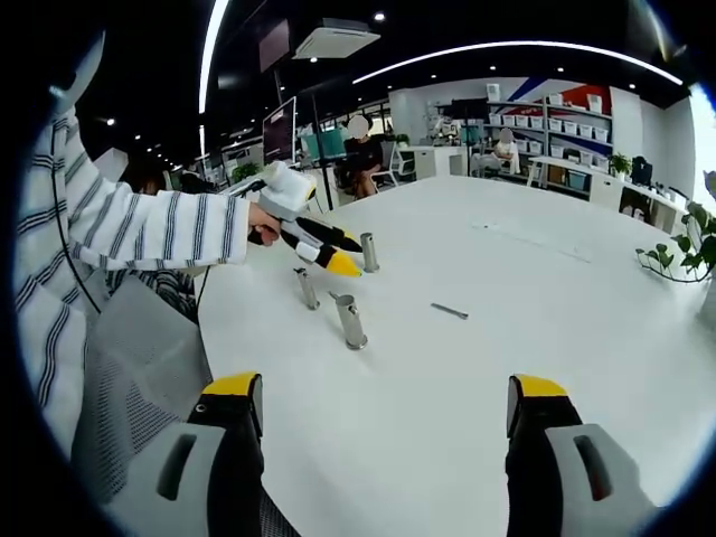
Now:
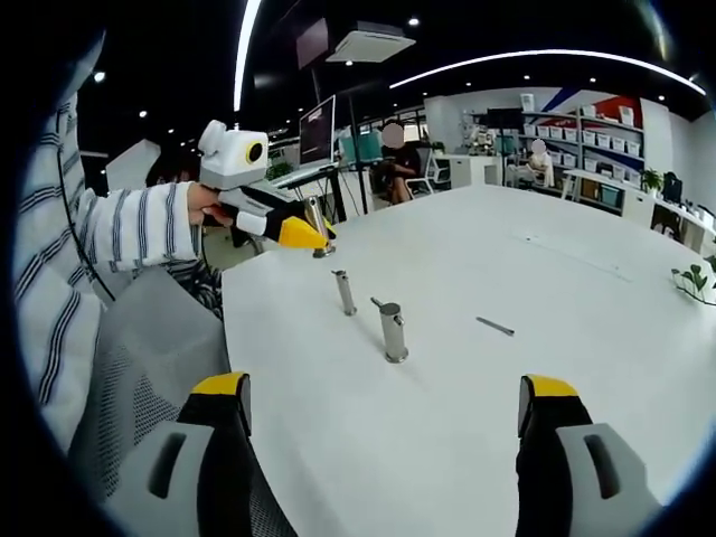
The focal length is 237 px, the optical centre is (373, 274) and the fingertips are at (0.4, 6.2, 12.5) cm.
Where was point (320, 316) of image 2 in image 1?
[285, 311]
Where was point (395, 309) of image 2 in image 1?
[349, 300]
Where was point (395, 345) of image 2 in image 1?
[354, 333]
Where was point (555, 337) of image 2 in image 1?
[511, 320]
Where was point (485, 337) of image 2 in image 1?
[440, 323]
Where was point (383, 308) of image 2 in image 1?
[338, 300]
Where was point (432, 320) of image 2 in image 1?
[389, 309]
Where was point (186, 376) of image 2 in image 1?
[170, 380]
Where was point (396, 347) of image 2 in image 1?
[355, 335]
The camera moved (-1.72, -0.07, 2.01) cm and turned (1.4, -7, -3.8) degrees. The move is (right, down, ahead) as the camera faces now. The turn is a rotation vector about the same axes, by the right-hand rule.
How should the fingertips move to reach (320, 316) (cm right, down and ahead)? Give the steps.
In image 1: (285, 311)
Lens distortion: small
With the camera's turn undone = (285, 311) rotated by (-1.4, 7, 3.8) degrees = (314, 311)
Parallax in x = 314 − 320 = -6 px, too small to triangulate
Depth ≈ 32.7 cm
Right of the camera ≈ -7.5 cm
Down from the camera ≈ 6.0 cm
Offset = (right, down, depth) − fingertips = (-7.5, 6.0, 32.7) − (0.4, 6.2, 12.5) = (-7.9, -0.2, 20.2) cm
Would the fingertips close on that exact spot? no
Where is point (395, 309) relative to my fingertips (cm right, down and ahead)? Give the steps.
In image 1: (349, 300)
Lens distortion: small
With the camera's turn undone = (349, 300) rotated by (-1.4, 7, 3.8) degrees = (376, 305)
Parallax in x = 376 − 395 = -19 px
Pixels from centre = 376 − 373 = 3 px
Depth = (focal length × move right − pixels from centre × move ahead) / parallax = (237 × (-1.72) − 3 × 2.01) / (-19) = (-407.64 − 6.03) / (-19) = -413.67 / (-19) = 21.8 cm
Right of the camera = (x − centre x) × depth / focal length = (395 − 373) × 21.8 / 237 = 2.0 cm
Down from the camera = (y − centre y) × depth / focal length = (309 − 274) × 21.8 / 237 = 3.2 cm
Offset = (right, down, depth) − fingertips = (2.0, 3.2, 21.8) − (0.4, 6.2, 12.5) = (1.6, -3.0, 9.3) cm
Would the fingertips close on that exact spot? no
